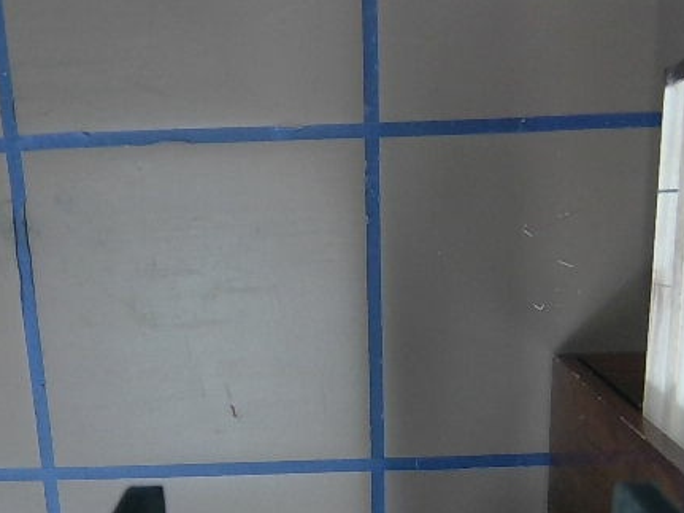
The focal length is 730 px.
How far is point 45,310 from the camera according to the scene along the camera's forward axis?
0.510m

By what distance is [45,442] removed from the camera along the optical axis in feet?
1.709

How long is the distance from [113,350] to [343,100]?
23.5 cm

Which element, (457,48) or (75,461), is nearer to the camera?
(457,48)

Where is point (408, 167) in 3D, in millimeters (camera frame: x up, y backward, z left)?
(60, -499, -45)

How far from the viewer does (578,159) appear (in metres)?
0.497

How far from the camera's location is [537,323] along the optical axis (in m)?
0.510

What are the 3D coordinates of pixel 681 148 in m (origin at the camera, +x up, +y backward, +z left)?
(0.059, -0.405, -0.185)

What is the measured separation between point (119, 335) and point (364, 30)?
0.267 meters

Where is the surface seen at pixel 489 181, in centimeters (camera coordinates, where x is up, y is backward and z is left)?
(5.0, -50.0, -10.0)

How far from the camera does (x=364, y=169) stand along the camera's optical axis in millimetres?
499

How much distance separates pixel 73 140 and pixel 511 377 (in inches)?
13.48

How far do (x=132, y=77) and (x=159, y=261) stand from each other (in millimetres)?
124

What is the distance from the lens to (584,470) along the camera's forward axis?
1.530ft

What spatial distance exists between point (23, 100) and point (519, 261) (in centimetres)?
35.3

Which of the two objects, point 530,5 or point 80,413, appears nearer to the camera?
point 530,5

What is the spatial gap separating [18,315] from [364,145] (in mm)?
269

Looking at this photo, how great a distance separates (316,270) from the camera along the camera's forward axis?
506mm

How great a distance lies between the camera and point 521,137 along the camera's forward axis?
0.496 metres

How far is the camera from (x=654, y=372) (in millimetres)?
422
